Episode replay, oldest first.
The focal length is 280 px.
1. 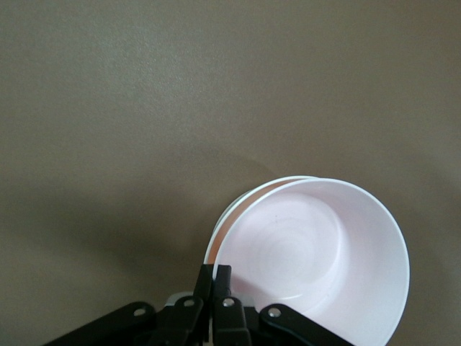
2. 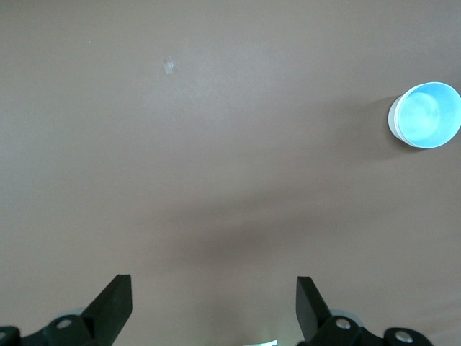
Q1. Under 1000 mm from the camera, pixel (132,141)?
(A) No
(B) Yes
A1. (B) Yes

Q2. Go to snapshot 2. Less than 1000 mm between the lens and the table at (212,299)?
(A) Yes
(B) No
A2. (A) Yes

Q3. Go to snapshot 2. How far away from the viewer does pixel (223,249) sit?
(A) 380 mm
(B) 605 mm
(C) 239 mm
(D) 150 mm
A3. (B) 605 mm

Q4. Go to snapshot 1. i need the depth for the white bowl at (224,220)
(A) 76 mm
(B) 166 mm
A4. (B) 166 mm

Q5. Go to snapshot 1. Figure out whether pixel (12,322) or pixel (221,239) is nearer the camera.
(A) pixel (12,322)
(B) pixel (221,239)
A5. (B) pixel (221,239)

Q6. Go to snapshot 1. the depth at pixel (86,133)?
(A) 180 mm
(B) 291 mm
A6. (A) 180 mm

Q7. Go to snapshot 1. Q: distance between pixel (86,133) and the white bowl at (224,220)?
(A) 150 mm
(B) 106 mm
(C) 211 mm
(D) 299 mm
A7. (B) 106 mm

